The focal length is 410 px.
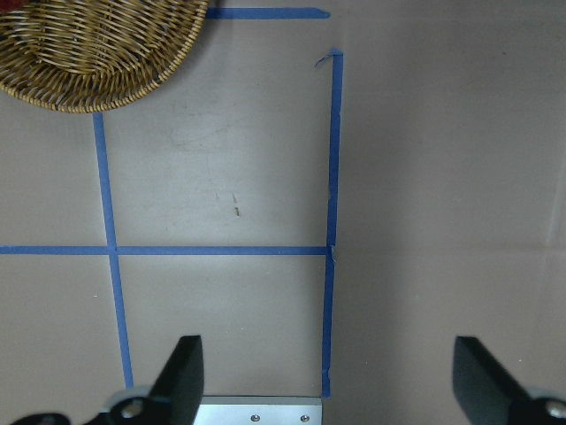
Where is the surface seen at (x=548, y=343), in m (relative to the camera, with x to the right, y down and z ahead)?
(0.305, 0.155, 0.486)

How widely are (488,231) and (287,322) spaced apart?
0.244 m

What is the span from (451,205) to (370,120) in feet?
0.416

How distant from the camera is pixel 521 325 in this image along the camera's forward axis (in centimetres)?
47.9

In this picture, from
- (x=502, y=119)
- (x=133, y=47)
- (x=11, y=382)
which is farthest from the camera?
(x=11, y=382)

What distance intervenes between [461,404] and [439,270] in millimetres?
352

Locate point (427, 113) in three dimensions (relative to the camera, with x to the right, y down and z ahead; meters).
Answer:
(0.136, -0.097, 0.410)

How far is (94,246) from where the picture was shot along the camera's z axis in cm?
44.9

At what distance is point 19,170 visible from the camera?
0.423 metres

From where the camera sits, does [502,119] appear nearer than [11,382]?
Yes

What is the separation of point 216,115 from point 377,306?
27.4 centimetres

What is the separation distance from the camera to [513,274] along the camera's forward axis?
0.461 meters

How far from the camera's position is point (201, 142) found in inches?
16.38

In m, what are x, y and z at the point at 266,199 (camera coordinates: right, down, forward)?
(-0.025, -0.013, 0.434)

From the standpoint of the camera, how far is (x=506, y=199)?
436 mm

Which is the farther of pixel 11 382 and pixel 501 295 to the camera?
pixel 11 382

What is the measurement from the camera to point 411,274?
460mm

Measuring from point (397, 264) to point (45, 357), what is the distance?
16.86 inches

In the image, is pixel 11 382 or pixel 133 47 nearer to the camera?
pixel 133 47

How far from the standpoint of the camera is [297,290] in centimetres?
46.5

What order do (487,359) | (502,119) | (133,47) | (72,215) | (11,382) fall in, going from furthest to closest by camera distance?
(11,382)
(72,215)
(502,119)
(133,47)
(487,359)

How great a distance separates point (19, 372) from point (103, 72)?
14.83 inches

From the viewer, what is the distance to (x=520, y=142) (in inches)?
16.48
